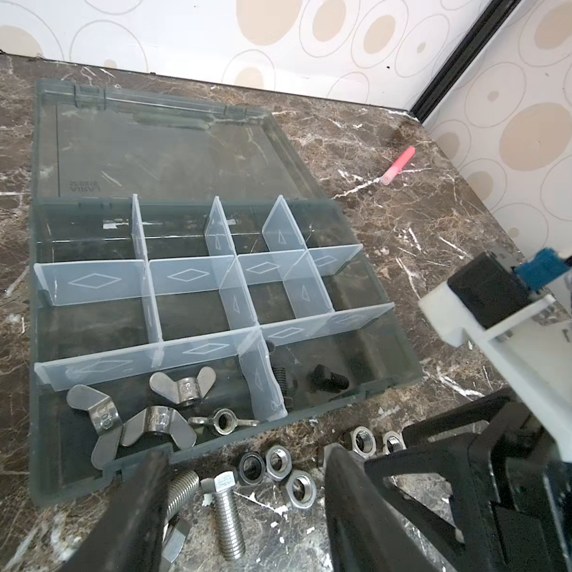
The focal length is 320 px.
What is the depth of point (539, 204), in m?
0.575
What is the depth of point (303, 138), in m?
0.499
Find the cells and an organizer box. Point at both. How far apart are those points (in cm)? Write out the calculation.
Cells: at (188, 317), depth ≈ 29.0 cm
Organizer box: at (403, 356), depth ≈ 29.8 cm
Offset across the image ≈ 20.1 cm
Depth offset = 29.8 − 29.0 = 0.8 cm
Total distance = √(offset across the image² + depth offset²) = √(20.1² + 0.8²) = 20.1 cm
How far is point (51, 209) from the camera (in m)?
0.258
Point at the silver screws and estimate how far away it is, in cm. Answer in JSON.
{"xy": [227, 515], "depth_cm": 21.5}
